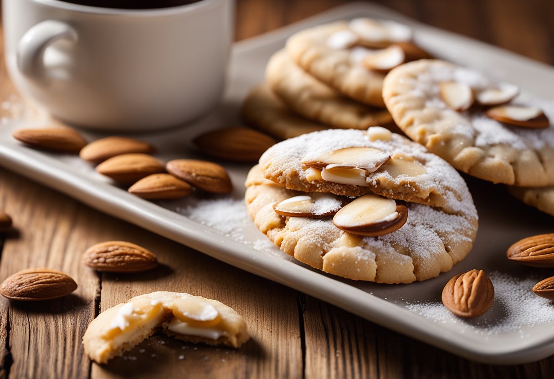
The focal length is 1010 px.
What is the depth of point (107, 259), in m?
0.305
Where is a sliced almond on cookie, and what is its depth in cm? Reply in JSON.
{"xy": [351, 159], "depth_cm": 29.7}
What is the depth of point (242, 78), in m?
0.418
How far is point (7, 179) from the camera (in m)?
0.354
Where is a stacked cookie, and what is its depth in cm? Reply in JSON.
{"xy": [363, 205], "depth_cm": 29.0}
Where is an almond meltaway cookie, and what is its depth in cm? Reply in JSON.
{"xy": [361, 245], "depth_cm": 28.7}
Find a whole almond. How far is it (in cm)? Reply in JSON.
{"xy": [235, 144], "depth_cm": 35.2}
